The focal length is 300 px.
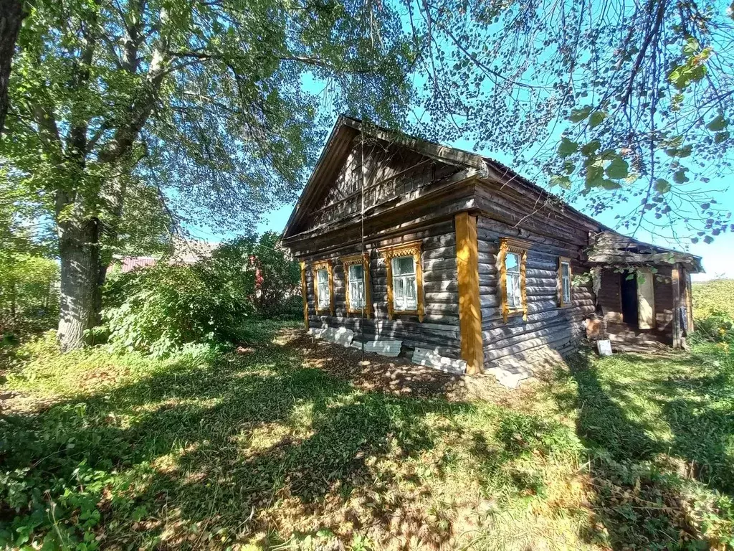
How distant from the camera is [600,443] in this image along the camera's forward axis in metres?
3.98

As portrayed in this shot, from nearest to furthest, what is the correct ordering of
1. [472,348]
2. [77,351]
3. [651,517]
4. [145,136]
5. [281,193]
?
1. [651,517]
2. [472,348]
3. [77,351]
4. [145,136]
5. [281,193]

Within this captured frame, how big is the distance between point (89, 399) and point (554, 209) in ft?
28.2

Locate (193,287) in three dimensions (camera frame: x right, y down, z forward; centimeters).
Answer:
(-486, 33, 827)

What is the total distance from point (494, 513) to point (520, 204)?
22.0 feet

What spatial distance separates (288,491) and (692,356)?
11517 millimetres

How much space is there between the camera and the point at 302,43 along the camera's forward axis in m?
8.38

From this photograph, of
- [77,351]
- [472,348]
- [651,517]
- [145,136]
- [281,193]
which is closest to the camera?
[651,517]

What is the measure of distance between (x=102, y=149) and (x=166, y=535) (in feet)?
30.9

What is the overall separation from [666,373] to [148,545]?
33.0 ft

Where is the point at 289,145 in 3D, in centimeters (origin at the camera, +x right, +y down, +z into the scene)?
(-278, -465, 1056)

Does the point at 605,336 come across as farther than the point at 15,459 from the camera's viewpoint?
Yes

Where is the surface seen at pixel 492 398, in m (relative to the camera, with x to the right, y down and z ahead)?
(2.31, 2.26, 5.43)

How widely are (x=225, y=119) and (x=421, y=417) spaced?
37.9 ft

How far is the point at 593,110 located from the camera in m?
2.17

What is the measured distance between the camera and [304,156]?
441 inches

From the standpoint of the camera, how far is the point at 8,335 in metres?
7.48

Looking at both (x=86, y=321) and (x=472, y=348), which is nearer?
(x=472, y=348)

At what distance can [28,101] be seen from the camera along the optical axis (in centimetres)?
615

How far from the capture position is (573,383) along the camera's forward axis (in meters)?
6.30

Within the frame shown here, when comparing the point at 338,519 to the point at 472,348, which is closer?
the point at 338,519

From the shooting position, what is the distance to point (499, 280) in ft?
22.7

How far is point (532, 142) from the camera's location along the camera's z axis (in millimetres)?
3680
